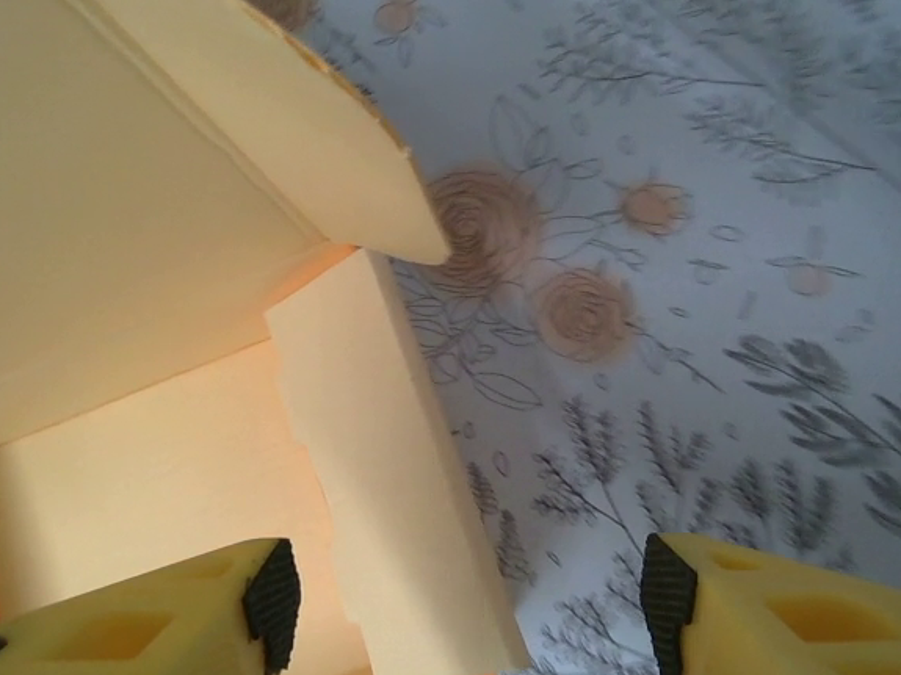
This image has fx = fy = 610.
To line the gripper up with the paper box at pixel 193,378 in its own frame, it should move 8 cm to the left and 2 cm down.
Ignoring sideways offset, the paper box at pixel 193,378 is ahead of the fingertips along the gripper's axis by 9 cm.
